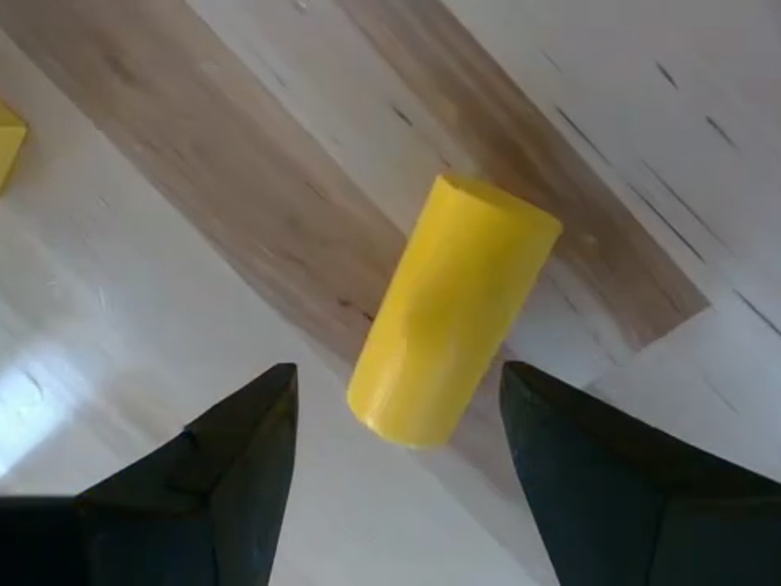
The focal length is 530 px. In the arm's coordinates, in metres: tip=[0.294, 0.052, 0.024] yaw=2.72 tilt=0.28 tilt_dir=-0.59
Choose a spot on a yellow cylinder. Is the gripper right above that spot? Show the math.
Yellow cylinder: at (453, 310)
Where the gripper would land: (416, 368)
Gap right in the picture ≈ 0.008 m
Gap up in the picture ≈ 0.014 m
Picture right, in the arm's axes = (cos(yaw), sin(yaw)) = (cos(2.72), sin(2.72)) = (-0.912, 0.409)
Picture up, in the arm's axes = (-sin(yaw), cos(yaw)) = (-0.409, -0.912)
Move = gap right × picture right + gap up × picture up = 0.008 × (-0.912, 0.409) + 0.014 × (-0.409, -0.912) = (-0.013, -0.009) m
New position = tip + move = (0.294, 0.052) + (-0.013, -0.009) = (0.281, 0.043) m
Length of the move = √((-0.013)² + (-0.009)²) = 0.016 m
Lined up (within 0.02 m)? 0.016 < 0.02, so yes
